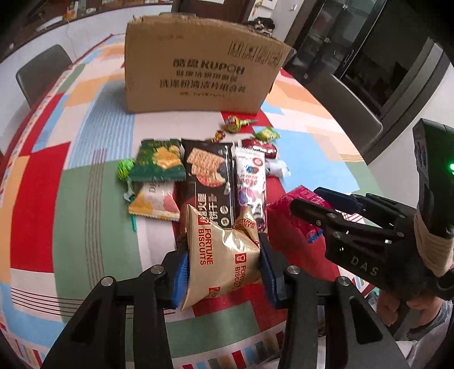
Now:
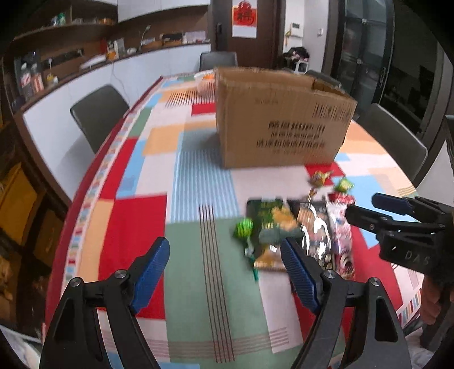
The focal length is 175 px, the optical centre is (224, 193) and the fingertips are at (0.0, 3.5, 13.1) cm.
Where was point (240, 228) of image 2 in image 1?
[120, 168]
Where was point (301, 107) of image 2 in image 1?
[212, 43]
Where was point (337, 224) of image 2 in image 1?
[246, 172]
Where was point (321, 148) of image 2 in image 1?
[241, 93]
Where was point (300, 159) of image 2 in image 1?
[215, 105]
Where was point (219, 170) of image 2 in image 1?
[124, 115]
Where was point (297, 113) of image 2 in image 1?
[207, 50]
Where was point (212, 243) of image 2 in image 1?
[97, 187]
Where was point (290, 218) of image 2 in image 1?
[174, 156]
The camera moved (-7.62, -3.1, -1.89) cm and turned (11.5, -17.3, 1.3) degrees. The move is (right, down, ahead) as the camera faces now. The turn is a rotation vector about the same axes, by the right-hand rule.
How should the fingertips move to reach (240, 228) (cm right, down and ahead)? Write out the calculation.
Same point in image 1: (120, 168)
Lens distortion: too large to triangulate
Depth by eye ≈ 20.6 cm
Right of the camera ≈ 1.9 cm
Down from the camera ≈ 4.3 cm
From the fingertips = (right, down, depth) − fingertips = (1.9, 4.3, 20.6) − (0.0, 3.5, 13.1) = (1.9, 0.8, 7.5) cm
Between the fingers? no
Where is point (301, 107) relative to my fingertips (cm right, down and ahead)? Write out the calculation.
Same point in image 1: (212, 43)
Lens distortion: too large to triangulate
Depth by eye ≈ 21.5 cm
Right of the camera ≈ 11.2 cm
Down from the camera ≈ -12.5 cm
From the fingertips = (right, down, depth) − fingertips = (11.2, -12.5, 21.5) − (0.0, 3.5, 13.1) = (11.2, -16.0, 8.4) cm
Between the fingers? no
